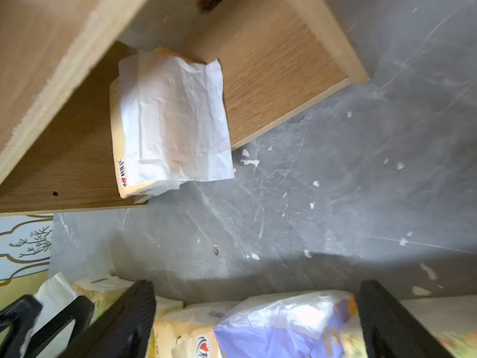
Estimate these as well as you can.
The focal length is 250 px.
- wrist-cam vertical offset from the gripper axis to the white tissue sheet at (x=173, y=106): up: 0.6 inches
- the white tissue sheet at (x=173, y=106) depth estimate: 9.4 inches
